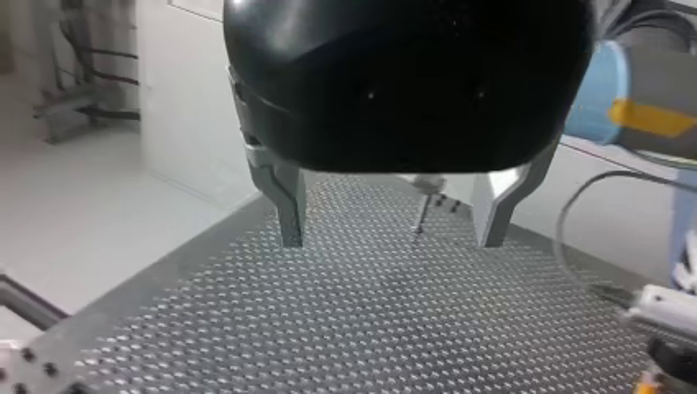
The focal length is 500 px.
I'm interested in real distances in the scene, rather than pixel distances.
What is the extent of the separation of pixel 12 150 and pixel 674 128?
2330mm

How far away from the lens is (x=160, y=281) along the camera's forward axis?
2.047ft

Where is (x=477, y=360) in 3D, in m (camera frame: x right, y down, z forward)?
(0.153, 0.184, 0.622)

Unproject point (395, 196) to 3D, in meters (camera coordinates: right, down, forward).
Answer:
(0.077, -0.030, 0.928)

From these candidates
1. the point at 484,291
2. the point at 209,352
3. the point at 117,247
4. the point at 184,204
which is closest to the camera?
the point at 209,352

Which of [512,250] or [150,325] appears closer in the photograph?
[150,325]

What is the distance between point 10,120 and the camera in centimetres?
220.1

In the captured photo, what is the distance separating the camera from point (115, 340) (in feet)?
1.763

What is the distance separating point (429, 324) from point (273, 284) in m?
0.213

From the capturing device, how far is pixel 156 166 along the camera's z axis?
6.640ft

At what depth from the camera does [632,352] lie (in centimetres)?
69.6

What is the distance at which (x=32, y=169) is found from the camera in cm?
194.8

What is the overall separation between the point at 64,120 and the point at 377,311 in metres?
2.036

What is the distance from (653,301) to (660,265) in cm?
102.1

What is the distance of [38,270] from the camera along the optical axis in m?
1.544

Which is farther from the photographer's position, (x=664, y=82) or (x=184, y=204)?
(x=184, y=204)

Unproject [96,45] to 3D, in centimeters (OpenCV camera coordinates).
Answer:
(-111.4, -72.4, 216.6)

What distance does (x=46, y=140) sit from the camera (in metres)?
2.135

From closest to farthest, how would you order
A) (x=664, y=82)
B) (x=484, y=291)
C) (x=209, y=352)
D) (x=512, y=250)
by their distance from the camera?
(x=664, y=82)
(x=209, y=352)
(x=484, y=291)
(x=512, y=250)

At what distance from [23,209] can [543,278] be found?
1.747 metres

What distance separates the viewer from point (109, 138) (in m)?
2.254

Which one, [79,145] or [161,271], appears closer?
[161,271]

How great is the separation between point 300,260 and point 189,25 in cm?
125.8
